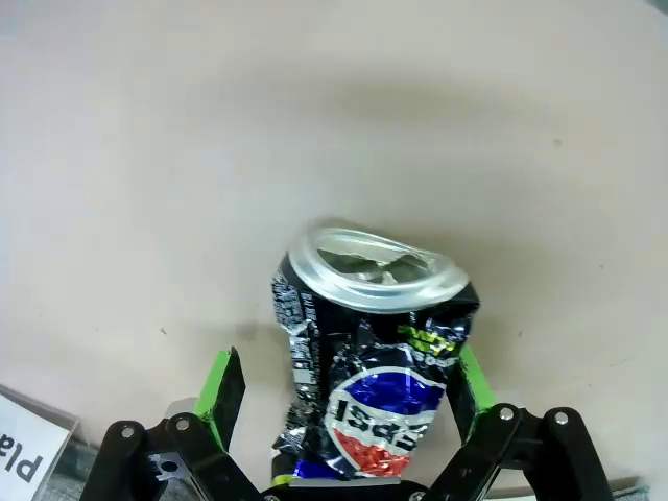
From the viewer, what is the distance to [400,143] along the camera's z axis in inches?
5.70

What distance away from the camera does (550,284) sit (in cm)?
15.3

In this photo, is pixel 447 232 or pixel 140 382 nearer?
pixel 447 232

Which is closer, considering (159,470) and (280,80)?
(159,470)

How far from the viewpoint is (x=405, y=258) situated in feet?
0.414

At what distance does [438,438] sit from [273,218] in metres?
0.137

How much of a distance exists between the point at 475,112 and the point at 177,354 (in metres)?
0.176

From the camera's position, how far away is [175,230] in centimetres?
15.9

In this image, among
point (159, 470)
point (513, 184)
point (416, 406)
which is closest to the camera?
point (159, 470)

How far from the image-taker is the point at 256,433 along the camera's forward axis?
18.2 cm

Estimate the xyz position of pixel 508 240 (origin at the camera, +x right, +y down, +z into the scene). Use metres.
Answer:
(0.075, -0.008, 0.151)

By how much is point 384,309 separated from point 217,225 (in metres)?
0.084

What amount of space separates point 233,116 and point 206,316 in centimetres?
9.0

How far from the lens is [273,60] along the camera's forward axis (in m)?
0.140

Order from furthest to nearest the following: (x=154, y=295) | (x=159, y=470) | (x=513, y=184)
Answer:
(x=154, y=295) → (x=513, y=184) → (x=159, y=470)

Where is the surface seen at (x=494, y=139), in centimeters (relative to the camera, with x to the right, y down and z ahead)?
(6.6, -4.9, 14.1)

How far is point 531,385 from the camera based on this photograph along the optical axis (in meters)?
0.166

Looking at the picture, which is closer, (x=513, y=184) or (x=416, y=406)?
(x=416, y=406)

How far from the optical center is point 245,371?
0.173 metres

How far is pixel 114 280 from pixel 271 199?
9.2cm

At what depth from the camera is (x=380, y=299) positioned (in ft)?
0.375

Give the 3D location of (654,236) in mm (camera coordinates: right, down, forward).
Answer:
(164, -11, 144)

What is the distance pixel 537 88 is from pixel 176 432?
0.188 metres
